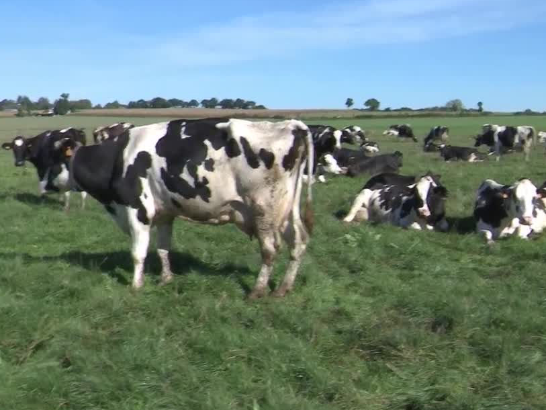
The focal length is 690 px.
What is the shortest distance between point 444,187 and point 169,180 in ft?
20.4

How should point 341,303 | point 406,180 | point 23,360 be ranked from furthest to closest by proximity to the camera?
point 406,180 > point 341,303 > point 23,360

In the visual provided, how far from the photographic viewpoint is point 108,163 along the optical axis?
8.88 m

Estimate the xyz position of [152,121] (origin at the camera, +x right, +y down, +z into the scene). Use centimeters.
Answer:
(-878, -608, 5013)

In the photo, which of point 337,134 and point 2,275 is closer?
point 2,275

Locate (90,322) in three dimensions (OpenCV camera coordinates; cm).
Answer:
(-177, 114, 671)

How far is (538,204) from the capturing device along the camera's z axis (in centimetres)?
1173

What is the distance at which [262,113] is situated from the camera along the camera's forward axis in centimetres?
7717

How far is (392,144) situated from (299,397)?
132 feet

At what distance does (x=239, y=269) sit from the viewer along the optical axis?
29.7ft

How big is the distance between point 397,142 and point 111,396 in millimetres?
43339

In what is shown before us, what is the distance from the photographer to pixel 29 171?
974 inches

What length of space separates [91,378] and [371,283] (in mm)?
3936

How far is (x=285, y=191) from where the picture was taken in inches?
313

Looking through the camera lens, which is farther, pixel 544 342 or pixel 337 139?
pixel 337 139

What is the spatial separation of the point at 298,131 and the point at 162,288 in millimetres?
2428

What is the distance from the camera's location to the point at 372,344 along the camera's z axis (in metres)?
6.17

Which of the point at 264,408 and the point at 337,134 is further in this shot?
the point at 337,134

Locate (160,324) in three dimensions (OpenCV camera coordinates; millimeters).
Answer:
(-1091, 1167, 6729)

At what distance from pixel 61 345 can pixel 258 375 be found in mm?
1810

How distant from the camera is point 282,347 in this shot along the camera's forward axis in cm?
598

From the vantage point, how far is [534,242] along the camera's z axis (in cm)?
1052

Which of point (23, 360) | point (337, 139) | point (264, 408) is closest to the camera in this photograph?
point (264, 408)
